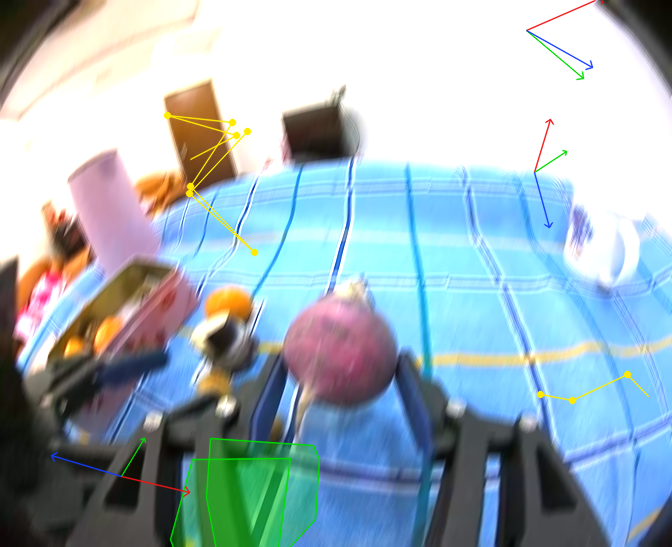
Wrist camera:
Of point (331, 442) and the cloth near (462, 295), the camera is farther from the cloth near (462, 295).
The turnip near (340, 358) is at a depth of 9.3 cm.
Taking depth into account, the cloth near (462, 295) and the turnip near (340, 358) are 14.6 cm apart.
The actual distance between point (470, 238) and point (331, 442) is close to 24.9 cm.
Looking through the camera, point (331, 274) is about 24.2 cm away.
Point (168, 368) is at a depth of 18.1 cm.
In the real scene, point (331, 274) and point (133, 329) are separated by 19.2 cm, point to point.
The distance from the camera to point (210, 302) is 20.0 cm.
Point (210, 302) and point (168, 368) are 7.2 cm apart.
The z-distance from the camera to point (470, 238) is 26.1 cm.
